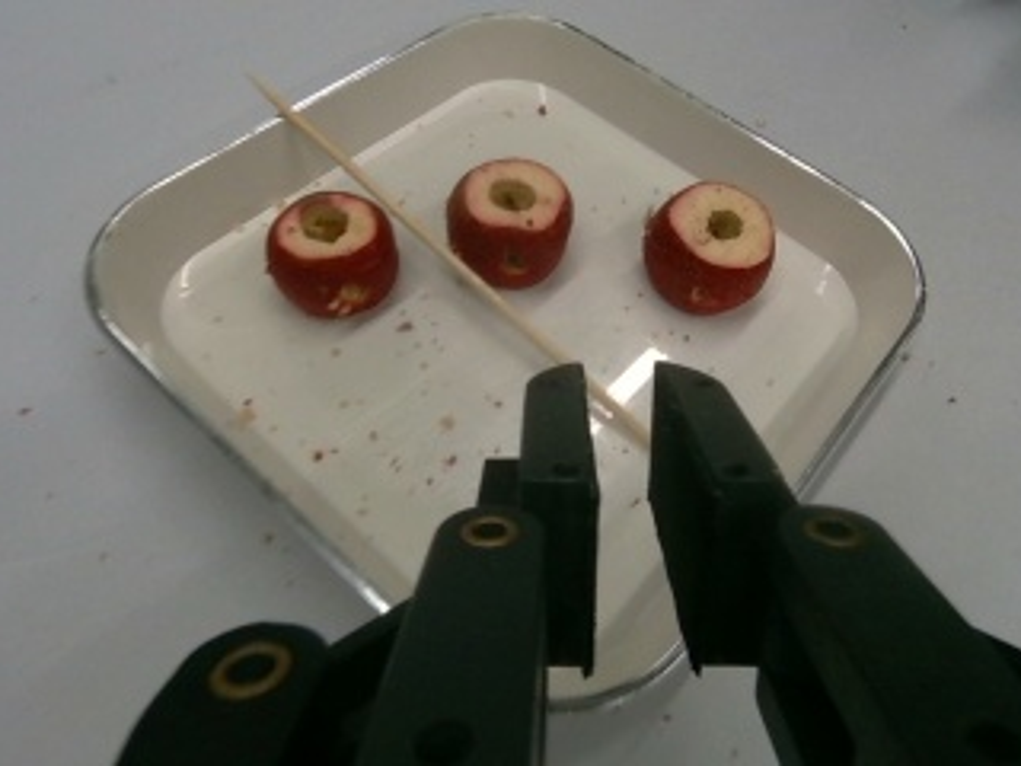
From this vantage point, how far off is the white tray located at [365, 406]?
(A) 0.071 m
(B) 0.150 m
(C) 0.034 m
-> B
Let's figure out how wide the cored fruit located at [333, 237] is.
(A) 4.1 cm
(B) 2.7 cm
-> B
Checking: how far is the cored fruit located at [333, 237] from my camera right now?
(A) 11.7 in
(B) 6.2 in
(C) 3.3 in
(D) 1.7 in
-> B
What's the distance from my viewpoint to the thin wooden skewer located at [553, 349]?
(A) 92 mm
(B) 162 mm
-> B
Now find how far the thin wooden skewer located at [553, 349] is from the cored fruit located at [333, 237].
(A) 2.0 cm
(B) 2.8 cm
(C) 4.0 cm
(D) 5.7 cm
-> D
